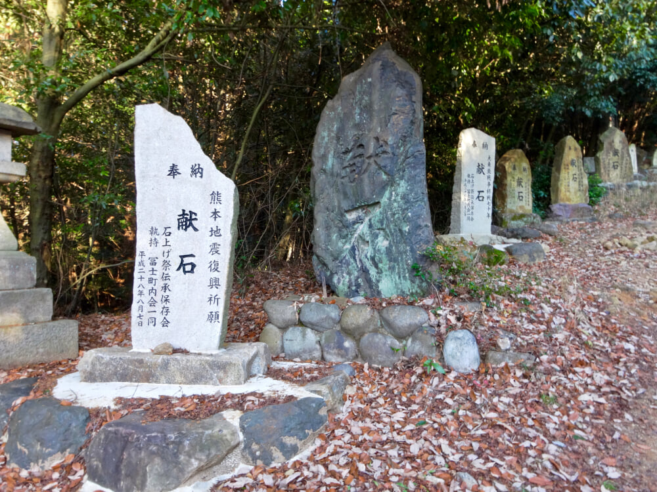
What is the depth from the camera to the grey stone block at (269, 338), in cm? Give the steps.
Opposite edges: (272, 323), (272, 356)
True size parallel to the image plane ~ 37.1 cm
Size in the image = 356 - 323 = 33 px
Focal length ~ 450 px
Distance = focal length * true size / size in the image = 450 * 37.1 / 33 = 505.9 cm
